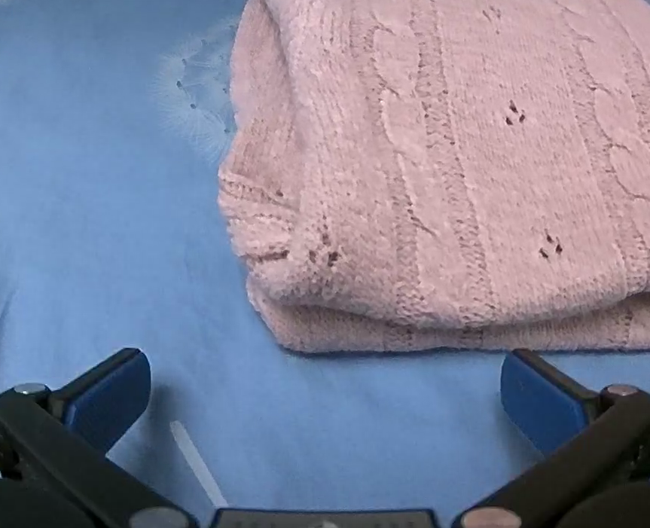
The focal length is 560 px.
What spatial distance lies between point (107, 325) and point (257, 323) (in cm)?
5.4

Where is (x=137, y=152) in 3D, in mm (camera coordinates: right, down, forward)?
(-86, -50, 246)

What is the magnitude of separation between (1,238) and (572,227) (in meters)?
0.220

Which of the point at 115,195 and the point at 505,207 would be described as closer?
the point at 505,207

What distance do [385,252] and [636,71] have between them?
125mm

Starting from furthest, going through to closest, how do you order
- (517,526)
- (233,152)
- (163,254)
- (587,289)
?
(163,254) > (233,152) > (587,289) > (517,526)

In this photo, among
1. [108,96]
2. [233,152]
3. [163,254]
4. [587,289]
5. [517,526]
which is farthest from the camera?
[108,96]

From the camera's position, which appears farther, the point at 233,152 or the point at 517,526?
the point at 233,152

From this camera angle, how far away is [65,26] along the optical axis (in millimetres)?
323

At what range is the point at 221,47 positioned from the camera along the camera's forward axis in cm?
30.0

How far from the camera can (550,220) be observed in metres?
0.165

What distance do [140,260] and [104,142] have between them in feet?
0.257

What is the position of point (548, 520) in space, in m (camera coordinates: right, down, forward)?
(0.029, 0.034, 0.064)

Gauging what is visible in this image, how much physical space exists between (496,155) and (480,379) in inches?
2.89

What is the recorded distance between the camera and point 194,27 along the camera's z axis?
0.316m

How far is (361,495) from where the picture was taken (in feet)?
0.510

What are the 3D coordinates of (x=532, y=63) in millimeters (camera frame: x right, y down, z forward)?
(76, -72, 187)

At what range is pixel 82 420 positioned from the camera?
0.107m

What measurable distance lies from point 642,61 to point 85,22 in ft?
1.069

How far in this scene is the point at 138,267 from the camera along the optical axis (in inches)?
8.10

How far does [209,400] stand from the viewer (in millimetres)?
174

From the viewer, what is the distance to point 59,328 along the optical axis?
18.7 centimetres

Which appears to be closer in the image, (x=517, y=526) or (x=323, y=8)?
(x=517, y=526)
